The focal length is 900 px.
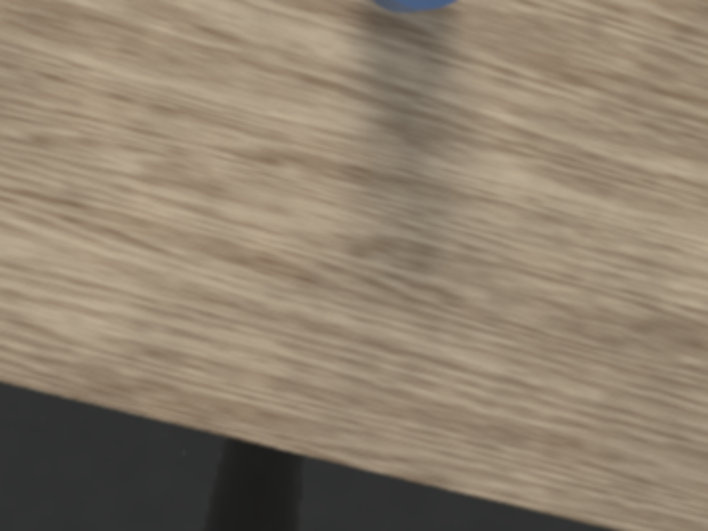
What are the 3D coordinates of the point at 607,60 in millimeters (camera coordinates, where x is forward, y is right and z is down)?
(404, 113, -92)

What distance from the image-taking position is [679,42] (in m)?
0.403

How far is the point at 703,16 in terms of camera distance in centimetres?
40.1

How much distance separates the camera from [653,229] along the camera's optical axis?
42.5cm

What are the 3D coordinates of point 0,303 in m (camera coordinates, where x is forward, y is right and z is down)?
(0.422, -0.166, 0.018)

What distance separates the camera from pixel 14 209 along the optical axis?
411mm

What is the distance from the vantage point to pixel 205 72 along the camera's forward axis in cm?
39.9

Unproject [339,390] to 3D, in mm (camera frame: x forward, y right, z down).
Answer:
(440, -7, 61)

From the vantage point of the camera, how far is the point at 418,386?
441 millimetres

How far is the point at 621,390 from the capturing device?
44.6cm

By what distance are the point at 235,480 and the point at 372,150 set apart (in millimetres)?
505

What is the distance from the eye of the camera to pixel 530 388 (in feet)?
1.455

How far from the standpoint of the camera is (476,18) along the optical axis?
39.7cm

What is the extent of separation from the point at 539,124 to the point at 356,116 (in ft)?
0.273
